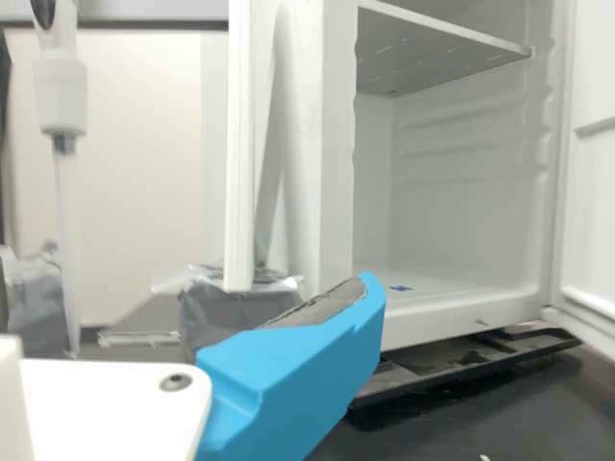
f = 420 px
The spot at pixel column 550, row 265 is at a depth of 50 centimetres.
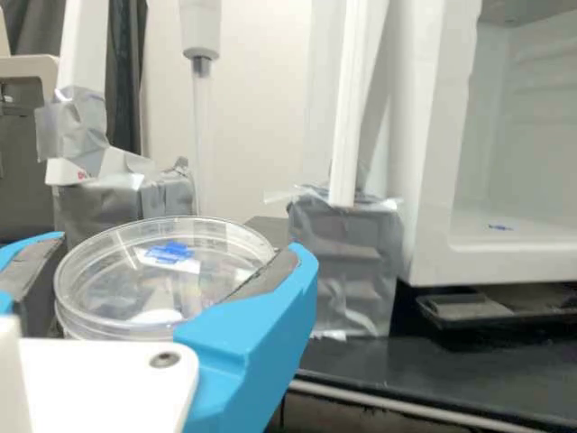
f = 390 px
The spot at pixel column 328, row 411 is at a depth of 27 centimetres.
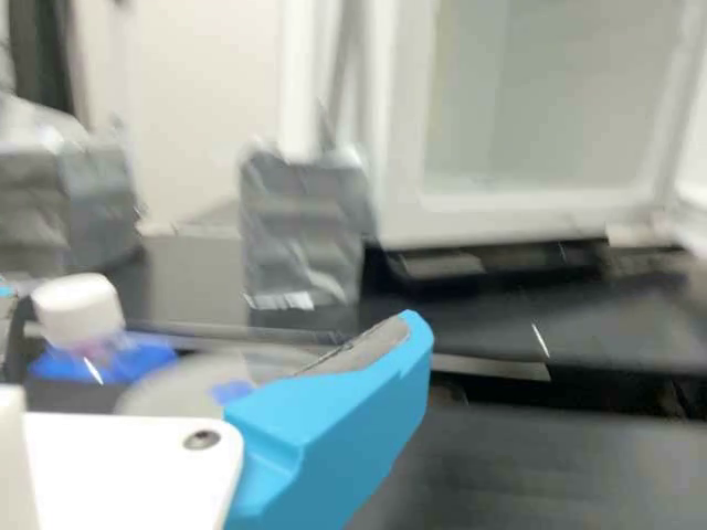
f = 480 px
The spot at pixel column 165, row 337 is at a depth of 34 centimetres.
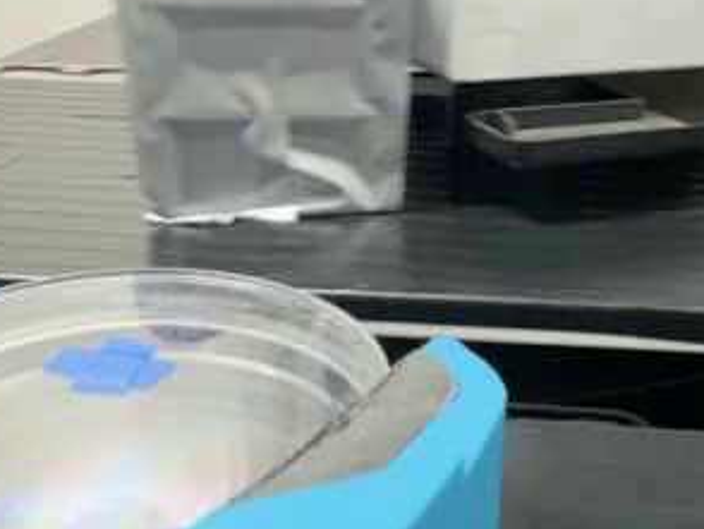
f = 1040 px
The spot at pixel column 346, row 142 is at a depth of 35 centimetres.
